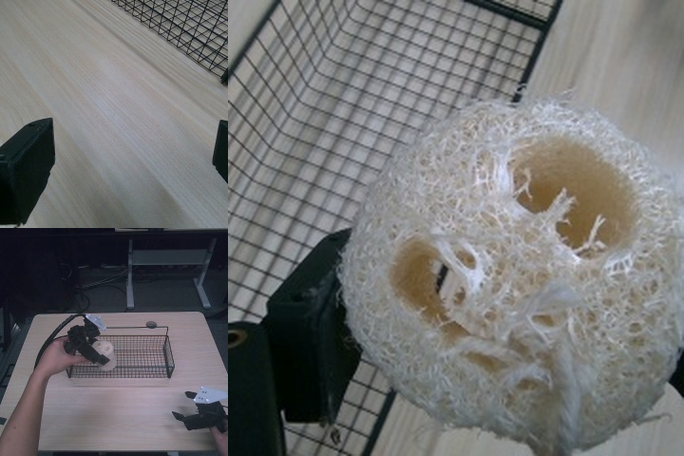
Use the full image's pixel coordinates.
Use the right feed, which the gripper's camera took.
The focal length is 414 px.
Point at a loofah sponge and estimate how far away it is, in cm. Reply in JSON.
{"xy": [517, 276], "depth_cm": 6.6}
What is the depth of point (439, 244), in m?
0.07
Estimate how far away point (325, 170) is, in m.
0.28
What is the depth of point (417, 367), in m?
0.07
